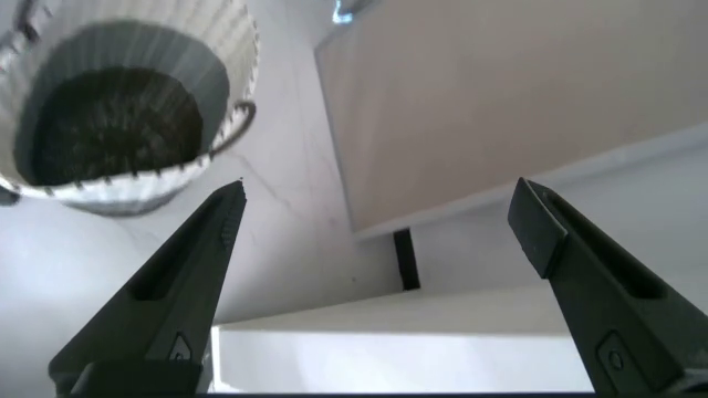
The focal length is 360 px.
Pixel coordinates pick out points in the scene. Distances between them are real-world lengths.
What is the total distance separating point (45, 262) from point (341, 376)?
721 millimetres

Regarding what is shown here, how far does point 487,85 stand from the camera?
0.98 metres

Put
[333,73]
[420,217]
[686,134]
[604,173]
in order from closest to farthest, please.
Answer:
1. [686,134]
2. [604,173]
3. [420,217]
4. [333,73]

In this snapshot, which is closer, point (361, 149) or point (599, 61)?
point (599, 61)

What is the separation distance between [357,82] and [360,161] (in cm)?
29.1

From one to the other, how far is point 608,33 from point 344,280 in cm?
99.3

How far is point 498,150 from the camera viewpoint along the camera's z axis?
0.96m

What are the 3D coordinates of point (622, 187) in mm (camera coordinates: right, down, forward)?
(656, -31, 855)

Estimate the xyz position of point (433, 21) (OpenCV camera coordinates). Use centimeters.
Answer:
(24.8, -54.6, 108.4)

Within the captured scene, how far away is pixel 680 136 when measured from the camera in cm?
71.2

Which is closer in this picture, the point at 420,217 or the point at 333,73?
the point at 420,217

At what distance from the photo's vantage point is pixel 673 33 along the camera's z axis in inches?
28.25

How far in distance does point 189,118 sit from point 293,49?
610 millimetres

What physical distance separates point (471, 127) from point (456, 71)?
177mm

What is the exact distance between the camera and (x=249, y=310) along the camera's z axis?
1007 millimetres

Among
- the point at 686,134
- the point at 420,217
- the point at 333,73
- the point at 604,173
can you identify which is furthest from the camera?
the point at 333,73

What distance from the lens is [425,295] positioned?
112.0cm

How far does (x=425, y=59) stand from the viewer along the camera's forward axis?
1103 millimetres

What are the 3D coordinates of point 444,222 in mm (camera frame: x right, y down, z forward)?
(317, 79, 1230)

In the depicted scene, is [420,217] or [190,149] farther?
[420,217]

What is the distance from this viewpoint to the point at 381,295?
1.32 m

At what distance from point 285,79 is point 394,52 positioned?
0.41 meters

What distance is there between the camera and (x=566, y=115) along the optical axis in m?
0.85
